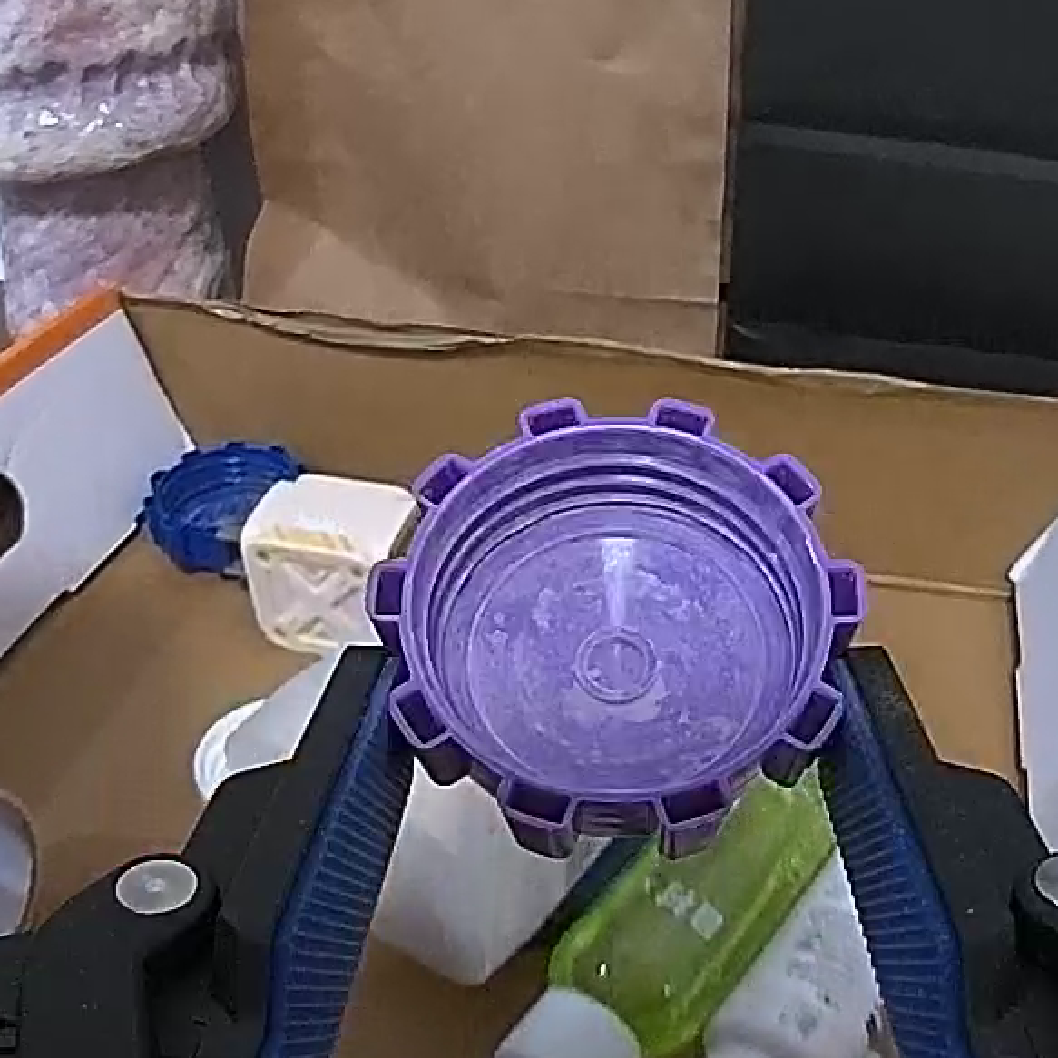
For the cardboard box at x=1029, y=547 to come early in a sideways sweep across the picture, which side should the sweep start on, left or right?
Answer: Right
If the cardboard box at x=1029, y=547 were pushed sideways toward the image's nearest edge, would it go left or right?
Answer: Right
